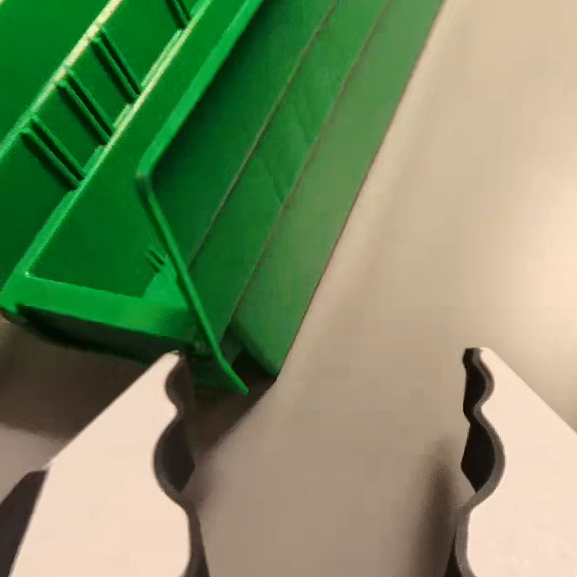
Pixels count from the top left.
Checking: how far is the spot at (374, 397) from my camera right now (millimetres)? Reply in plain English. The depth of the spot at (374, 397) is 174mm.
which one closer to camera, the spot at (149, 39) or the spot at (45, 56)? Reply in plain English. Of the two, the spot at (149, 39) and the spot at (45, 56), the one nearest the camera is the spot at (45, 56).
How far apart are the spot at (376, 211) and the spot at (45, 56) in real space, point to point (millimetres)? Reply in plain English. A straight line from the spot at (376, 211) to the spot at (45, 56) would be 130mm long.
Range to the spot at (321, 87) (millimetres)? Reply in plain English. Relative to the camera, the spot at (321, 87) sits at a depth of 176mm.
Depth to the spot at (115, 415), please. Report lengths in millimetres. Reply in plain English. The range from the camera to the spot at (115, 415) is 101mm.
